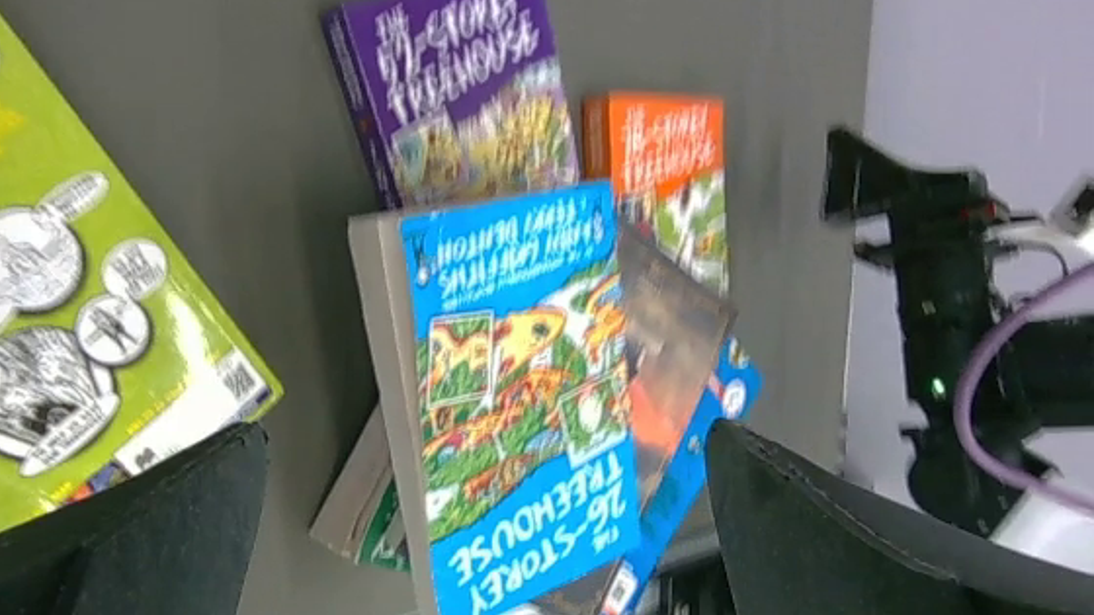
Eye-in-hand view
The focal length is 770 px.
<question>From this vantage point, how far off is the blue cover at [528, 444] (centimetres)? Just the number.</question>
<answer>36.1</answer>
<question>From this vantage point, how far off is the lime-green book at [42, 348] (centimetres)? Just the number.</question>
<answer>27.3</answer>
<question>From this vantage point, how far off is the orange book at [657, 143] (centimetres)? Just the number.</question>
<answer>51.8</answer>
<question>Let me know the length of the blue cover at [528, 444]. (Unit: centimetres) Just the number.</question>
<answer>19.2</answer>
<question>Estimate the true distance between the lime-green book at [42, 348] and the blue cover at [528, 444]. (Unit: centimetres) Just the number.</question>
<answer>20.6</answer>
